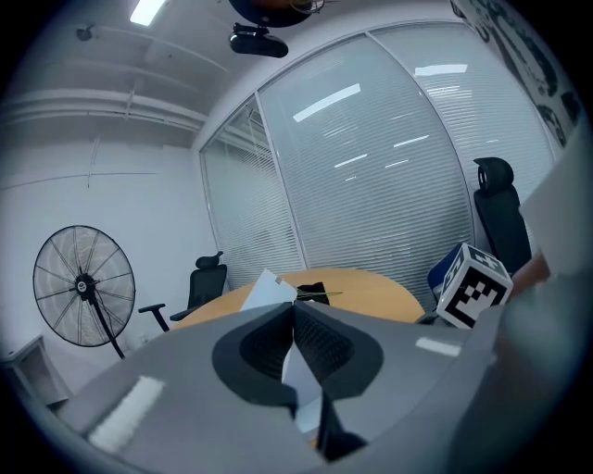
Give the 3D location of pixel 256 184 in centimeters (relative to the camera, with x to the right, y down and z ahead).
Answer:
(-31.0, -42.0, 112.4)

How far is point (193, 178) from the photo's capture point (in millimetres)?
1568

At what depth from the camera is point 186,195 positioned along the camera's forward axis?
1468 mm

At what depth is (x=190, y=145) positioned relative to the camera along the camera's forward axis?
1.606m

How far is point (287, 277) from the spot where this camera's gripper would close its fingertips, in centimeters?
83.7

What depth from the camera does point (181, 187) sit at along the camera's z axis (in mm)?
1429

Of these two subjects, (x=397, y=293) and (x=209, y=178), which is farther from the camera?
(x=209, y=178)

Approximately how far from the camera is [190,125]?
1.318 metres

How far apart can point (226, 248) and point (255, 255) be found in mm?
470

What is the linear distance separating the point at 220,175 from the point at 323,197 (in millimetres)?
1201

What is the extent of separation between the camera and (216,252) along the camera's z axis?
5.218ft

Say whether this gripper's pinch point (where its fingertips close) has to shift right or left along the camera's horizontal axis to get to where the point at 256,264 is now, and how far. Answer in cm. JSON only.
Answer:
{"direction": "left", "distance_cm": 35.2}

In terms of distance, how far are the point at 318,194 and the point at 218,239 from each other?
1295mm

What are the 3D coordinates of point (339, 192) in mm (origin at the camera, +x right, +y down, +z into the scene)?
(285, -259, 812)

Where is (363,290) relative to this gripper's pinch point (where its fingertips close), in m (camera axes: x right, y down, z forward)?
(0.270, 0.167, 0.384)

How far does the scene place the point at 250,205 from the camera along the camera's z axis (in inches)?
46.85

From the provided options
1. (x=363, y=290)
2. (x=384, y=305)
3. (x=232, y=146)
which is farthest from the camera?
(x=232, y=146)

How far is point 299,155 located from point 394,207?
0.688m

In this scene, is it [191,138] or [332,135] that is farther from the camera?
[191,138]

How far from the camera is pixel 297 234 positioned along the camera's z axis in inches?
38.66

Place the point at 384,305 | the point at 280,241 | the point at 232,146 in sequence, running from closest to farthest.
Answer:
the point at 384,305, the point at 280,241, the point at 232,146

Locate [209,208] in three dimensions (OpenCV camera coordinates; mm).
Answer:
(-1018, -314, 1555)

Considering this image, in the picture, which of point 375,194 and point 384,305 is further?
point 375,194

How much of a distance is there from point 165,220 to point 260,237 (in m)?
1.157

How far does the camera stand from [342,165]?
77.3 centimetres

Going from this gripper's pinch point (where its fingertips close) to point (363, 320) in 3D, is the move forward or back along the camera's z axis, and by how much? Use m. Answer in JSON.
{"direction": "back", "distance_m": 0.043}

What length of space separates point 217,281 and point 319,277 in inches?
35.85
